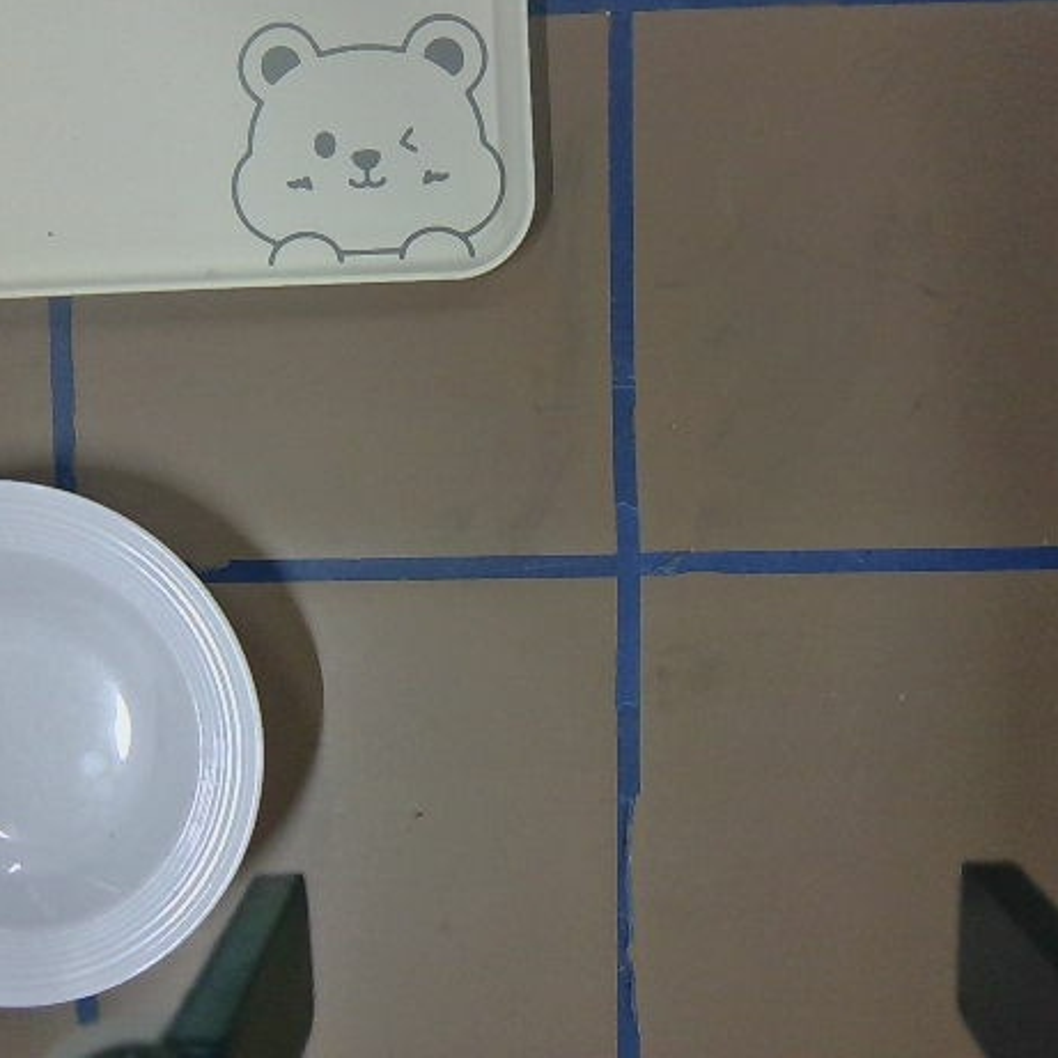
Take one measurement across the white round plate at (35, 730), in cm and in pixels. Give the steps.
Actual span ≈ 22.6 cm
Opposite edges: (35, 487), (35, 1004)
Apparent span = 1004 - 487 = 517 px
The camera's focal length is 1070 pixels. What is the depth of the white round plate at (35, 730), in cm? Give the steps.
Depth = focal length * actual span / apparent span = 1070 * 22.6 / 517 = 46.8 cm
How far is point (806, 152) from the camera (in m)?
0.448
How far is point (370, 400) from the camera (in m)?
0.462
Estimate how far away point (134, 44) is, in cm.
45.0
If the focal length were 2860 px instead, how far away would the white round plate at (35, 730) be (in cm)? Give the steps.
Depth = focal length * actual span / apparent span = 2860 * 22.6 / 517 = 125.0 cm
